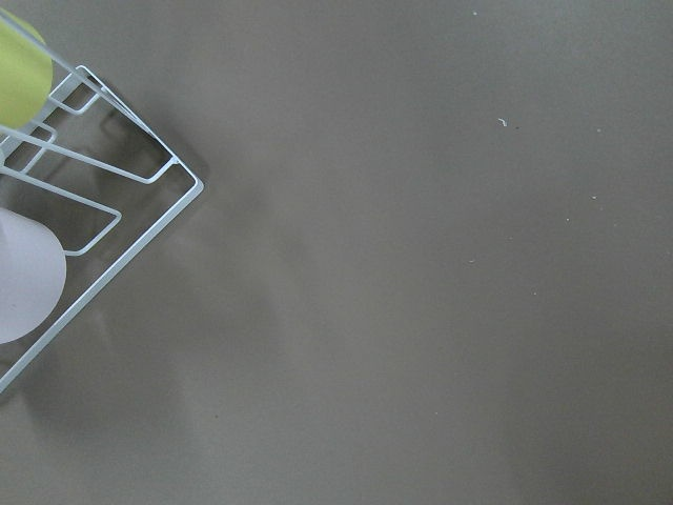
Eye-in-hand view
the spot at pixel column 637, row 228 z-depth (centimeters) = 35
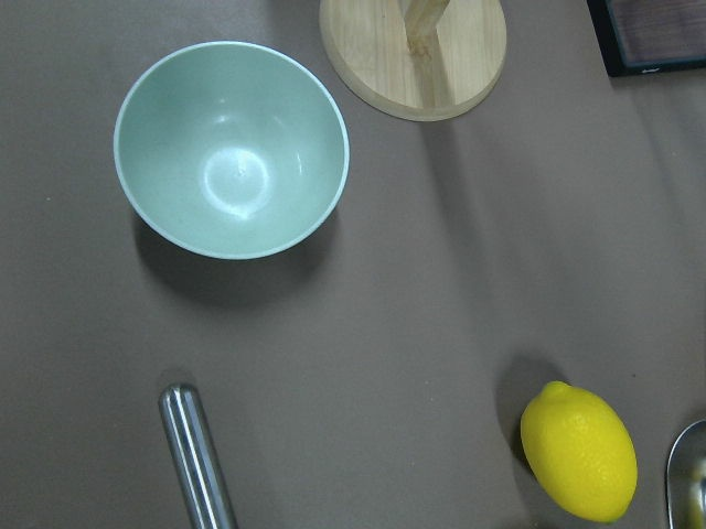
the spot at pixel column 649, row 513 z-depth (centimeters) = 37
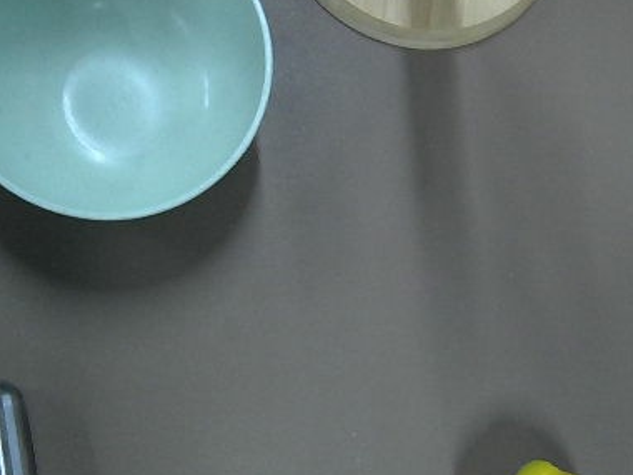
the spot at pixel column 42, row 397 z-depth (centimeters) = 34
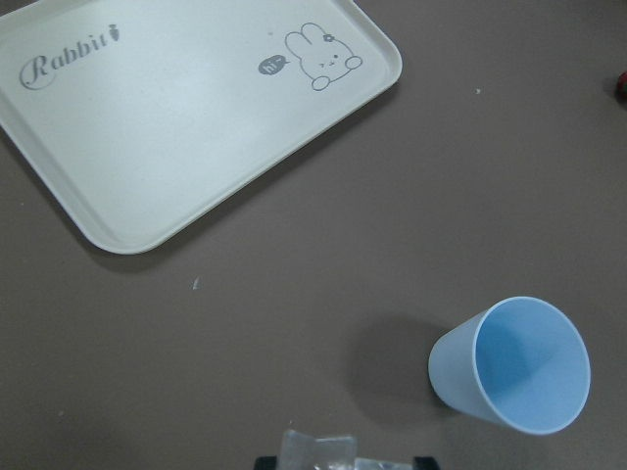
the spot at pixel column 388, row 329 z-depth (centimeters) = 34
